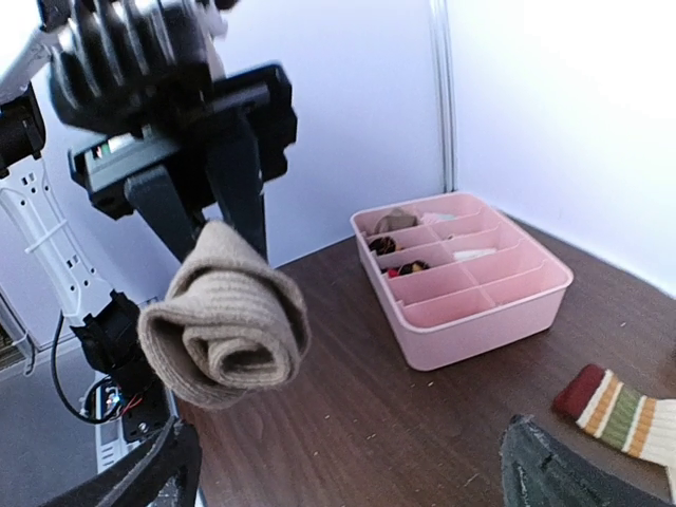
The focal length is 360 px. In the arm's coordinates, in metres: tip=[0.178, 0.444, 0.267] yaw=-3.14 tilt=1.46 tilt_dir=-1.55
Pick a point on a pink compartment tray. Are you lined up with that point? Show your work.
Pink compartment tray: at (458, 330)
Where the gripper would land, going straight down: below the picture
Error right in the picture: about 0.096 m
Error up in the picture: about 0.225 m
Picture right, in the arm's axes = (cos(yaw), sin(yaw)) = (cos(-3.14), sin(-3.14)) = (-1.000, -0.002)
Picture up, in the arm's axes = (-sin(yaw), cos(yaw)) = (0.002, -1.000)
Move = error right * picture right + error up * picture up = 0.096 * (-1.000, -0.002) + 0.225 * (0.002, -1.000) = (-0.096, -0.225) m
Goal = tip + move = (0.178, 0.444) + (-0.096, -0.225) = (0.082, 0.219) m
Length of the move = sqrt((-0.096)^2 + (-0.225)^2) = 0.245 m
Lined up (within 0.02 m)? 0.245 >= 0.02, so no
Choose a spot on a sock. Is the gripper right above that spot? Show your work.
Sock: at (635, 423)
Where the gripper would land, going straight down: below the picture
Error right in the picture: about 0.286 m
Error up in the picture: about 0.088 m
Picture right, in the arm's axes = (cos(yaw), sin(yaw)) = (cos(-3.14), sin(-3.14)) = (-1.000, -0.002)
Picture up, in the arm's axes = (-sin(yaw), cos(yaw)) = (0.002, -1.000)
Move = error right * picture right + error up * picture up = 0.286 * (-1.000, -0.002) + 0.088 * (0.002, -1.000) = (-0.286, -0.089) m
Goal = tip + move = (0.178, 0.444) + (-0.286, -0.089) = (-0.108, 0.355) m
Length of the move = sqrt((-0.286)^2 + (-0.089)^2) = 0.300 m
Lined up (within 0.02 m)? 0.300 >= 0.02, so no
